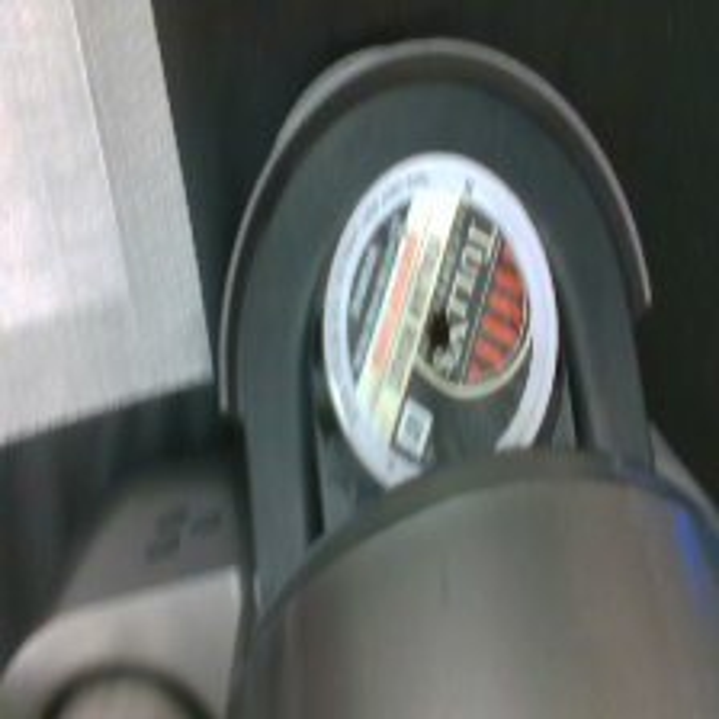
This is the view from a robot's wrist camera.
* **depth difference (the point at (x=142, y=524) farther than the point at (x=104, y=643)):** 0.05 meters.
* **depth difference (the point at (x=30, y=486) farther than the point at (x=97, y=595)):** 0.12 meters.
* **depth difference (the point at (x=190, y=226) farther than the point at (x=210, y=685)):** 0.10 meters.
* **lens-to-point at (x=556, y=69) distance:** 0.44 meters.
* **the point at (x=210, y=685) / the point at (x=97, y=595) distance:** 0.06 meters.
